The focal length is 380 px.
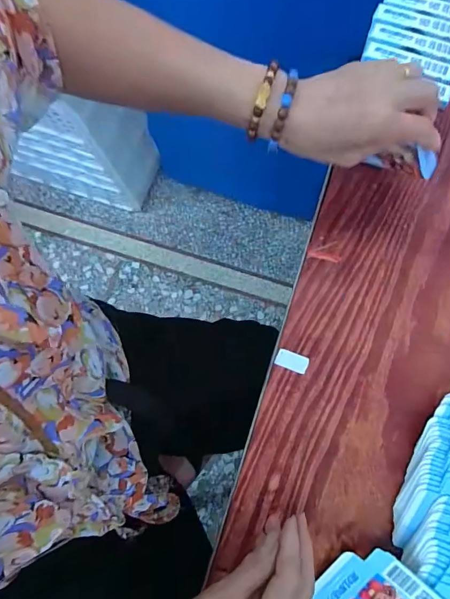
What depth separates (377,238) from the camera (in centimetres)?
40.6

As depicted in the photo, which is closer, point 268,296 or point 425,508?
point 425,508

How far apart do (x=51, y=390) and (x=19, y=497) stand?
7.8cm

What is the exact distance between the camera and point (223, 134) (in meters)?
1.079

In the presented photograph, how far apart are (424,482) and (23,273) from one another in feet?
1.145

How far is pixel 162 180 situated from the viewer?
1.223m

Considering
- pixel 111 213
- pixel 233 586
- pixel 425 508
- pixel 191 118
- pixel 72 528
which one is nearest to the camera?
pixel 233 586

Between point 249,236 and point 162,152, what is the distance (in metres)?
0.349

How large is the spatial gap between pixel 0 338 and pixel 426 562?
352 mm

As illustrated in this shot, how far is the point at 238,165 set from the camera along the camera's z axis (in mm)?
1137

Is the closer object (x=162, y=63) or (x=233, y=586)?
(x=233, y=586)

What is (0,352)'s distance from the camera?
231mm

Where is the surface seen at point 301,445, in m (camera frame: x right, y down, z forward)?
(0.074, 0.141, 0.350)

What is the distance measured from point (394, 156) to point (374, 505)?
13.21 inches

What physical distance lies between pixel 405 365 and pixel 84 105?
2.633 ft

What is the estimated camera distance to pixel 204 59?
31.4 centimetres

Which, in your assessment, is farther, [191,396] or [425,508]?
[191,396]

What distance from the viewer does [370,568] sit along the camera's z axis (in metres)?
0.286

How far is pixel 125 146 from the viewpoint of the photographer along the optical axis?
95.4 cm

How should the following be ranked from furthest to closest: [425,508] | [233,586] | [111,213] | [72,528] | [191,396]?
[111,213]
[191,396]
[72,528]
[425,508]
[233,586]

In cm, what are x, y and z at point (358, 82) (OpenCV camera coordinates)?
(10.9, -17.3, 31.2)

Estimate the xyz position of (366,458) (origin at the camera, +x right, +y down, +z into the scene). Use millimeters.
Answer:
(135, 152, 338)

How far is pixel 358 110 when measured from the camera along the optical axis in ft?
1.003
